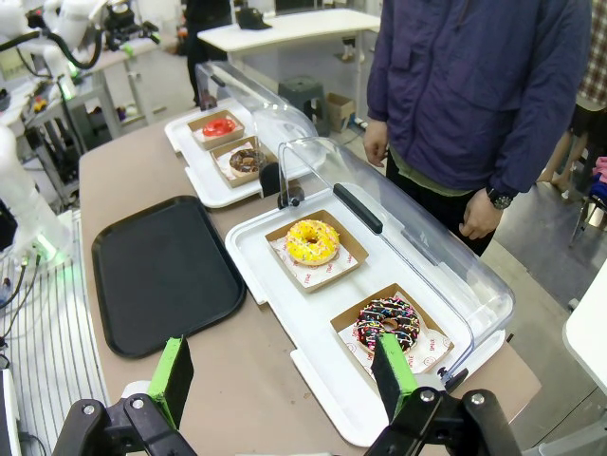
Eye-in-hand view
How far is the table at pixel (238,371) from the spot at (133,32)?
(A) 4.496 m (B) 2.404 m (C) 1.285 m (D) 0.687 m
(B) 2.404 m
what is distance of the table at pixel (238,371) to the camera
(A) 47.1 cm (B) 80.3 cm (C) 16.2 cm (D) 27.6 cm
(A) 47.1 cm
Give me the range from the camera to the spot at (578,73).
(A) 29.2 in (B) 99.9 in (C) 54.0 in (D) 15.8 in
(D) 15.8 in
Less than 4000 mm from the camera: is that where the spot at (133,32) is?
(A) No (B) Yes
(B) Yes
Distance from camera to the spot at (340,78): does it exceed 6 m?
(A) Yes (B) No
(B) No
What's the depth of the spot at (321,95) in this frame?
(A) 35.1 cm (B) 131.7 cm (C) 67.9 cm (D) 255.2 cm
(D) 255.2 cm
